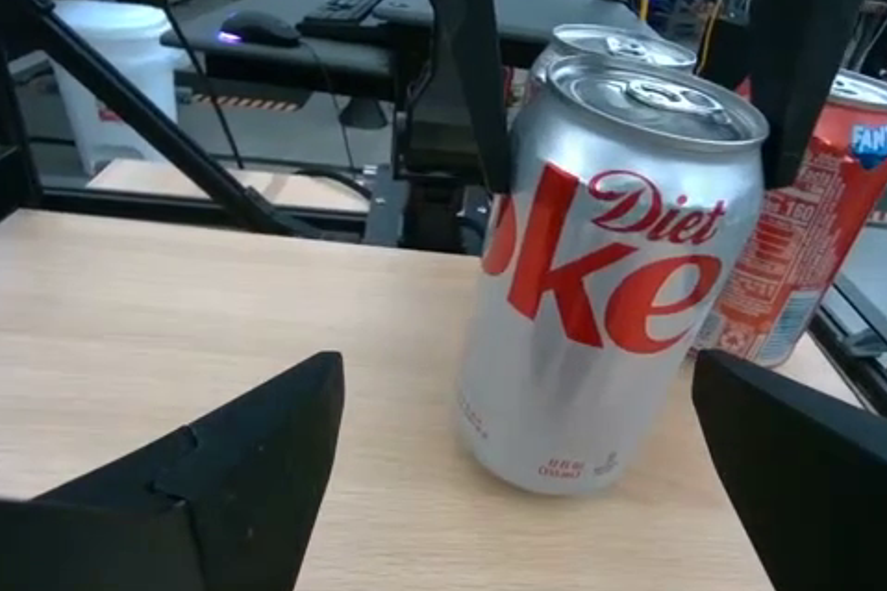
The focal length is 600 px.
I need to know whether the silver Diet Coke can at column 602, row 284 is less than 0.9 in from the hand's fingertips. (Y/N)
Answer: N
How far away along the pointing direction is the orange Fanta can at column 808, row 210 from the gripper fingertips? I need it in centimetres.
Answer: 11.1 cm more.
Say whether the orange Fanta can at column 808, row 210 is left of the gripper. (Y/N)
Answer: N
